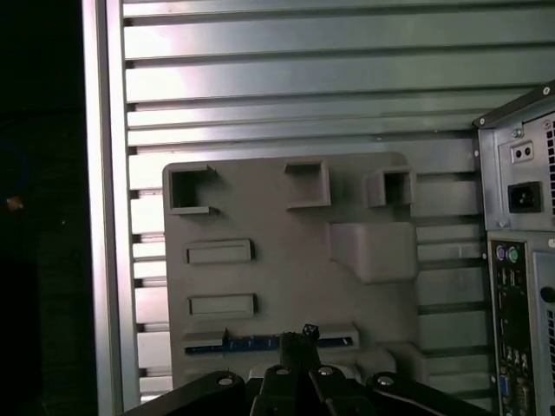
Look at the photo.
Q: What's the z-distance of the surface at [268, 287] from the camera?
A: Approximately 29.9 centimeters
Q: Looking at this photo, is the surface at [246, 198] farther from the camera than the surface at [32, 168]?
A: No
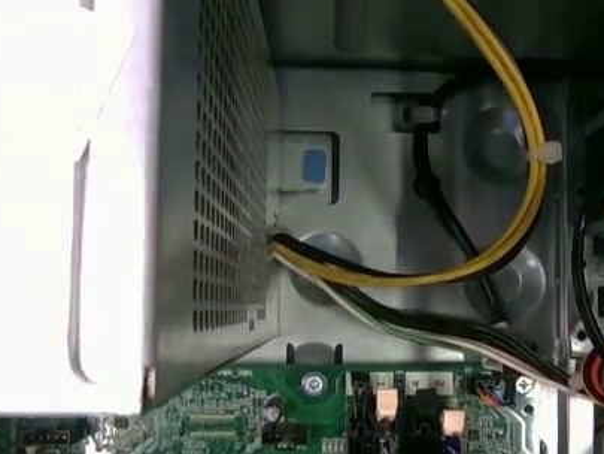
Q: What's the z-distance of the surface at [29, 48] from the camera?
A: Approximately 6.8 centimeters
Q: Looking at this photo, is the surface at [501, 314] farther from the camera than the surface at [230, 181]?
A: Yes
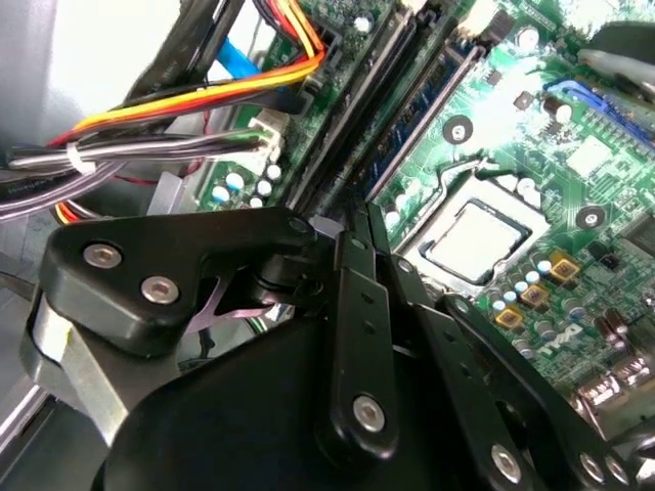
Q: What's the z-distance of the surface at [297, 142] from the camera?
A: Approximately 17.3 centimeters
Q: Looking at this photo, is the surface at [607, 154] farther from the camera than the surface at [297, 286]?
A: Yes
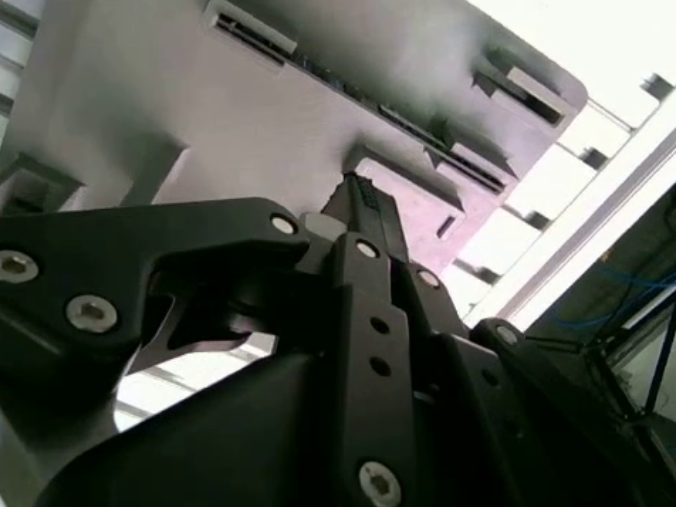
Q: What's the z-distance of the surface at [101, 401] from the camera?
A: Approximately 7.6 centimeters
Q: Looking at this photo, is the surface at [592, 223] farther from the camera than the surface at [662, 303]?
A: No
